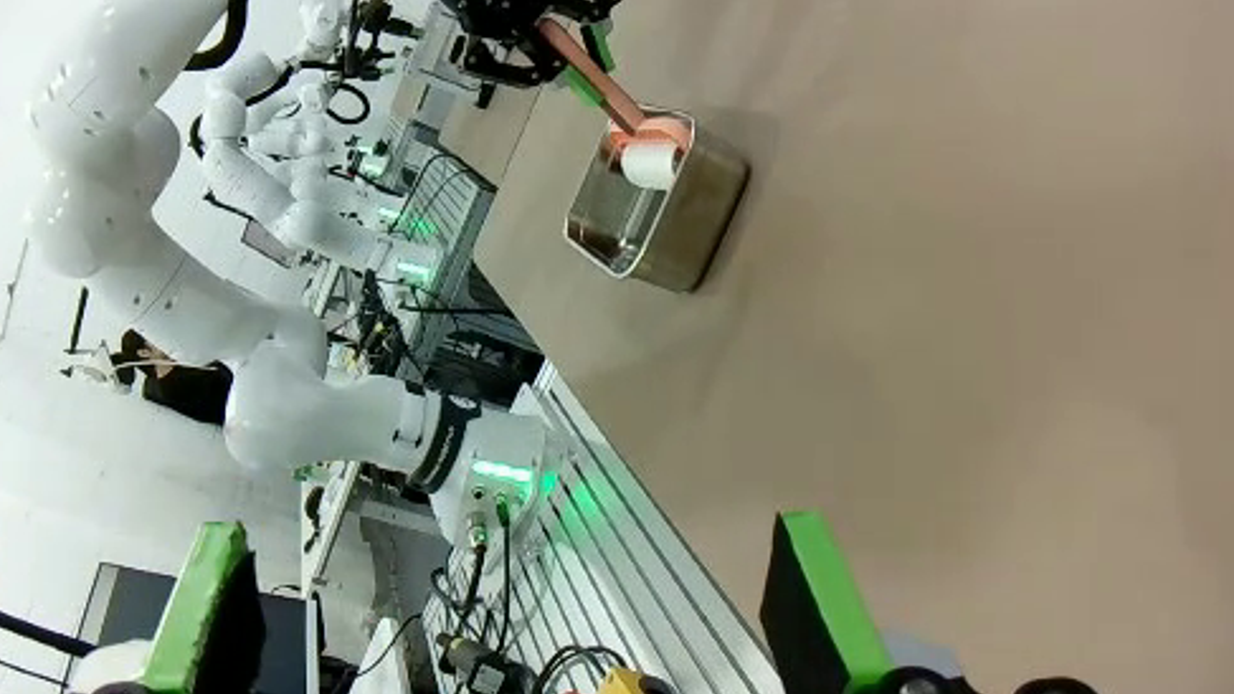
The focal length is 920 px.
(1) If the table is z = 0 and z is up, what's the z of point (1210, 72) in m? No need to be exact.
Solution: Its height is 0.00 meters.
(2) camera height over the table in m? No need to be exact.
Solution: The camera is at 0.31 meters.
